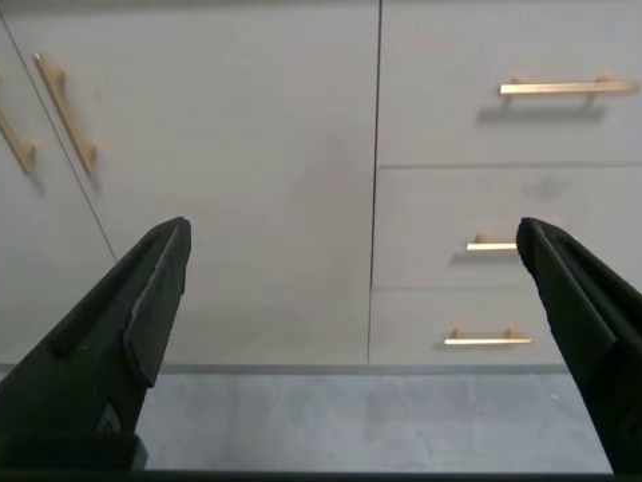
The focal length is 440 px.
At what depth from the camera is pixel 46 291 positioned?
72.1 centimetres

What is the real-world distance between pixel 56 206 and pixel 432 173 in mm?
503

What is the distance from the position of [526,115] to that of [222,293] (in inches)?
19.28

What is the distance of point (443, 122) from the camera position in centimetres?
49.0

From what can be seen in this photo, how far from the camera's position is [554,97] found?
0.471m

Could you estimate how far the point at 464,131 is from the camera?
49.7 centimetres

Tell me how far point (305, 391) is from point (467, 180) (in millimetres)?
539

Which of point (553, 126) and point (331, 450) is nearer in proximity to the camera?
point (553, 126)

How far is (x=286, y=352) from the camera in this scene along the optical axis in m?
0.782

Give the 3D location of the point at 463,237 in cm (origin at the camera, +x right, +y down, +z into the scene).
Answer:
(19.5, -0.5, 59.7)

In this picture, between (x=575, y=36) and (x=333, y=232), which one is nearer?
(x=575, y=36)

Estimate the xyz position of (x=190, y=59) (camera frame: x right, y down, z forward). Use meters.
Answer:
(-0.135, -0.189, 0.457)

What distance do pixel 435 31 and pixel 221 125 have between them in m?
0.250

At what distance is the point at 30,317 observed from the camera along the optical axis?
2.540ft

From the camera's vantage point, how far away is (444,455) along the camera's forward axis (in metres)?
0.769

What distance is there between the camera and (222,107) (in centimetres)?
49.1

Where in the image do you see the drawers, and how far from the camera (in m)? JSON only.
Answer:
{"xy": [555, 147], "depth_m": 0.510}
